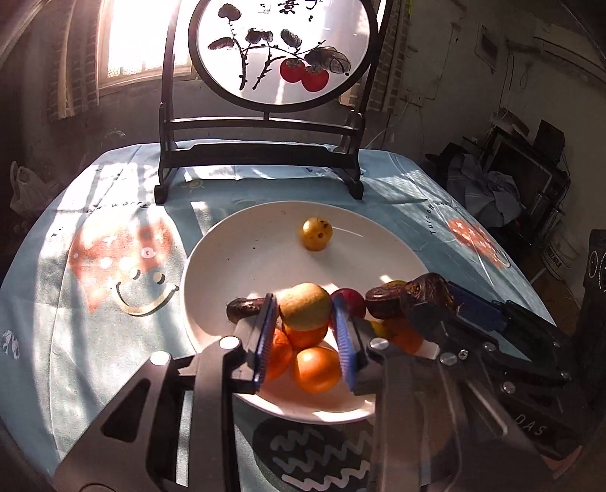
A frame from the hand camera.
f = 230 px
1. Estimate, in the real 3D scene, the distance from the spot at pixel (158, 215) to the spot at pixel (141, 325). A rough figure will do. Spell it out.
six inches
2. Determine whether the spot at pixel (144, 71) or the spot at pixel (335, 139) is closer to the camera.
the spot at pixel (144, 71)
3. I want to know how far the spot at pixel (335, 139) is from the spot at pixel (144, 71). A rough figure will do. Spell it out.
thirty-seven inches
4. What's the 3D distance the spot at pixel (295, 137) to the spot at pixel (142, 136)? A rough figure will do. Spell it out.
twenty-seven inches
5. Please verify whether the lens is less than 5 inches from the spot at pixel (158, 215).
no
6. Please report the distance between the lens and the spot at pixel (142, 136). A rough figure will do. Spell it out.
thirty inches
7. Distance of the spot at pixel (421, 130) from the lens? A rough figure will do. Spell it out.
forty-three inches
